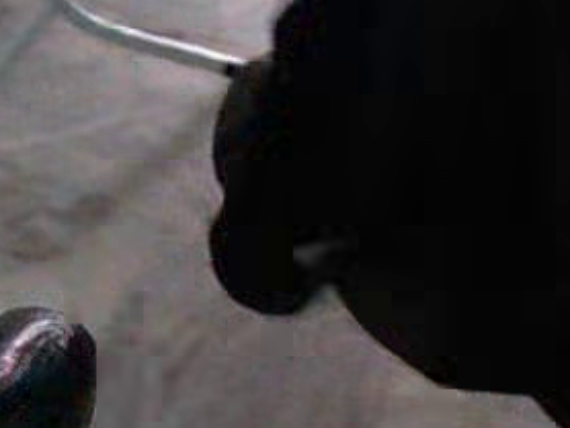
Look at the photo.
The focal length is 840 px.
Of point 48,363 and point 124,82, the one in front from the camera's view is point 48,363.
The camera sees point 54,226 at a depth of 38.3 inches.
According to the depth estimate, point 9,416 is 2.9 inches from the camera.
